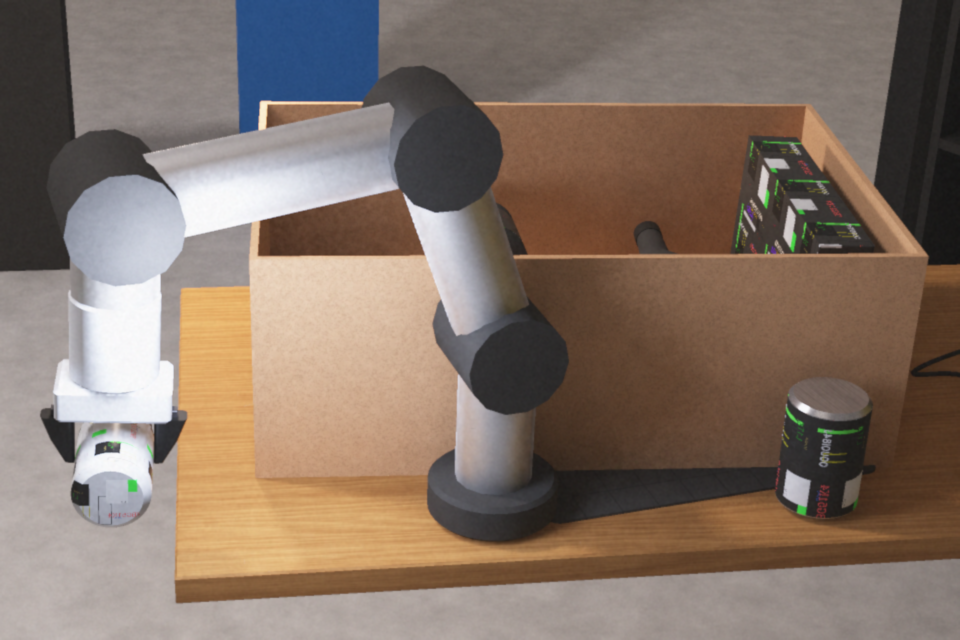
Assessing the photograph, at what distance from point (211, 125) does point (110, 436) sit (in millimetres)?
3075

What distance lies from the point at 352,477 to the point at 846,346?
467 mm

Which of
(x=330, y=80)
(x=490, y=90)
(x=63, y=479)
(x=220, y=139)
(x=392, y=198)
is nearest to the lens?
(x=220, y=139)

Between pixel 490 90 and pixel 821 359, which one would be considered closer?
pixel 821 359

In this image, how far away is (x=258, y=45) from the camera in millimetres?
3847

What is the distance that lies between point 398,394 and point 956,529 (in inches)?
20.25

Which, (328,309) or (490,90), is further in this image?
(490,90)

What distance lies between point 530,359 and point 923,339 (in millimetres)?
630

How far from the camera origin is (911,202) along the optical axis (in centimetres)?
314.1

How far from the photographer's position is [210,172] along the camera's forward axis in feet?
4.12

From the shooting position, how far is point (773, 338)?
5.031 feet

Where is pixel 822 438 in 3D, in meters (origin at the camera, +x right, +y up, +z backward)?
(0.298, -0.103, -1.477)

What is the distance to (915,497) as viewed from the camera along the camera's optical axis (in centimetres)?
156.2

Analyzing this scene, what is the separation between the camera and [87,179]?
3.992ft

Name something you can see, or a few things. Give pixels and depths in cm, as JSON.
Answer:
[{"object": "can", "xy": [823, 448], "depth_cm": 148.1}]

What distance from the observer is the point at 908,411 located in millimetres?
1706

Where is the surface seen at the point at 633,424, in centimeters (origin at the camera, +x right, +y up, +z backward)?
(14.1, -9.6, -156.1)

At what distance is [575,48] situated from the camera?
5.02 meters
